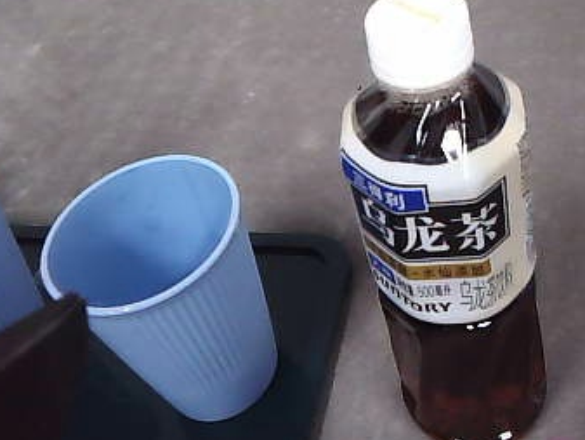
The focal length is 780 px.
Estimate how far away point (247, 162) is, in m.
0.490
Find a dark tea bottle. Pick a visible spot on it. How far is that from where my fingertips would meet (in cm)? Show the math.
Where the fingertips would meet: pixel (358, 316), depth ≈ 12.3 cm
Dark tea bottle: pixel (452, 233), depth ≈ 23.7 cm
Forward = object depth − fingertip depth = 23.7 − 12.3 = 11.4 cm
Right of the fingertips ≈ 2.9 cm
Down from the fingertips ≈ 0.2 cm
Straight-line distance = √(forward² + right² + down²) = √(11.4² + 2.9² + 0.2²) = 11.8 cm
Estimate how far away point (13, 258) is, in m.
0.372
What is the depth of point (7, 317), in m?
0.369
